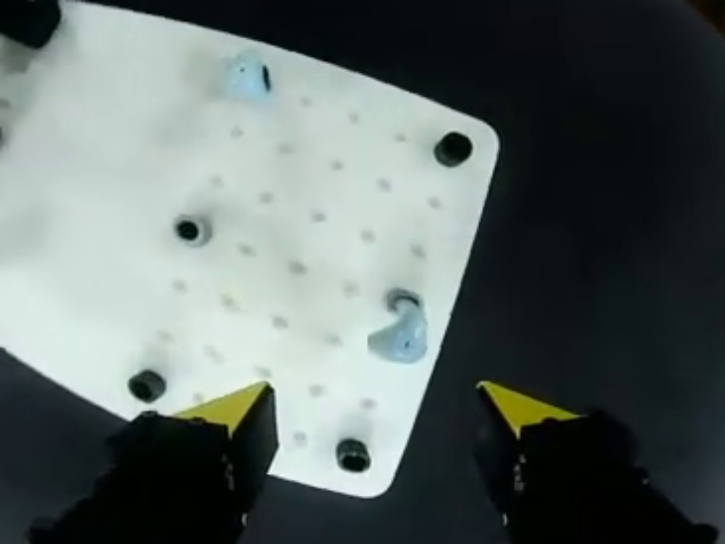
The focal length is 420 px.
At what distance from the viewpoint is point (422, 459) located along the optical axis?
16.3cm

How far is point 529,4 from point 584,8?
4.0 cm

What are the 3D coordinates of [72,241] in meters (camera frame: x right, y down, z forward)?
(-0.118, -0.010, 0.141)

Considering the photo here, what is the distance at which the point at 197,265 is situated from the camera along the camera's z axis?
0.148 m

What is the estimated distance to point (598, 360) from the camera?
174 millimetres

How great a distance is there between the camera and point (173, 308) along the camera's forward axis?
0.146 m

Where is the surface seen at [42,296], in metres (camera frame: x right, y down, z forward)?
(-0.134, 0.013, 0.139)

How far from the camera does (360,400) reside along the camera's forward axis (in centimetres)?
15.5

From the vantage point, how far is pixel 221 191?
14.9cm

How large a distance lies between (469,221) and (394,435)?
89 millimetres

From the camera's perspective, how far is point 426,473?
163 millimetres

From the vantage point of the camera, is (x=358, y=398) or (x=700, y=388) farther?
(x=700, y=388)

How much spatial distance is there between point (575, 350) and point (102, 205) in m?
0.211

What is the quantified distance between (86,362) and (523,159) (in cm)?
20.4

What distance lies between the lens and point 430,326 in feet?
0.519

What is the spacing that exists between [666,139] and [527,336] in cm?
14.2

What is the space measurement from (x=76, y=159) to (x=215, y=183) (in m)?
0.066

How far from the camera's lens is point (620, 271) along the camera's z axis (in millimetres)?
176

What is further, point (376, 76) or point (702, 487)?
point (702, 487)

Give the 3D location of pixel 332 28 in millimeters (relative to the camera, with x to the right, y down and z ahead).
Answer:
(-14, -104, 160)

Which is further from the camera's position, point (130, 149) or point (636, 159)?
point (636, 159)
